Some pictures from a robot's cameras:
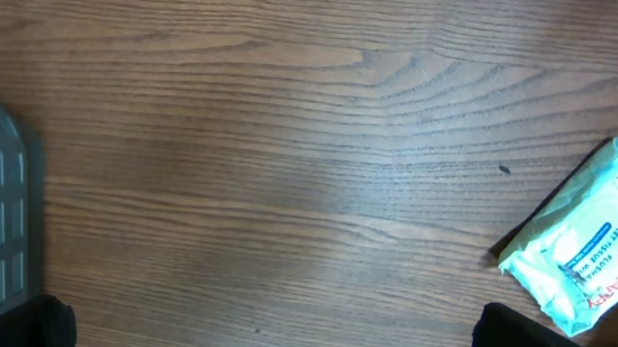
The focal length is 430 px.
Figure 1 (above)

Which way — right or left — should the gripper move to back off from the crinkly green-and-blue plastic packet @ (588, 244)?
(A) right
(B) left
B
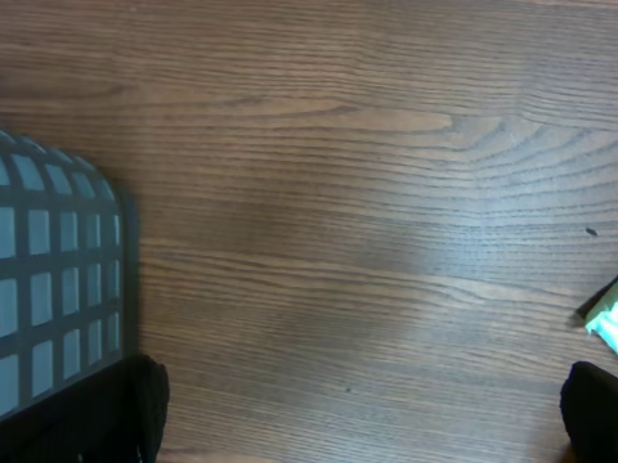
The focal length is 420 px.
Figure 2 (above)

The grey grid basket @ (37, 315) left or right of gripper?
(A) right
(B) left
B
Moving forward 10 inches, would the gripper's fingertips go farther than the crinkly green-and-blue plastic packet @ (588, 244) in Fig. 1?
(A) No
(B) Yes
B
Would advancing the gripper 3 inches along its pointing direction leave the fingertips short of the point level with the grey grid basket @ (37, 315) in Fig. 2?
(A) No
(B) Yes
B
